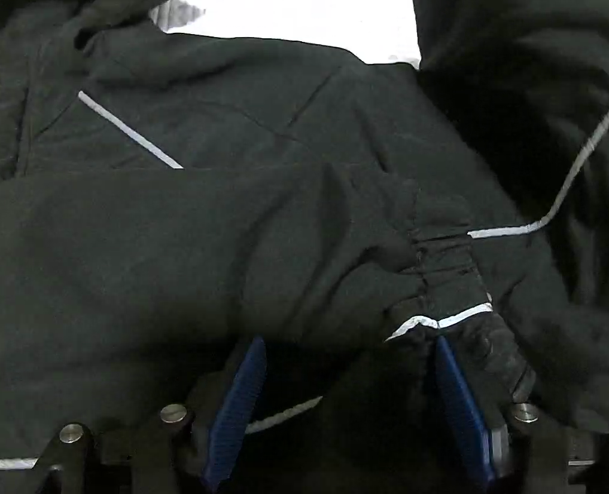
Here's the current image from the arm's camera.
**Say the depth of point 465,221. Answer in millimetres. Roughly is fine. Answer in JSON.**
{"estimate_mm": 144}

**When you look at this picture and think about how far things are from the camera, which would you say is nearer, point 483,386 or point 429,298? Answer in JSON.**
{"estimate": "point 483,386"}

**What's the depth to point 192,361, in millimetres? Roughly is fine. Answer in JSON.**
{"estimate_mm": 125}

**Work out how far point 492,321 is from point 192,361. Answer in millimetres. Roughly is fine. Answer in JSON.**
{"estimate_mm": 112}

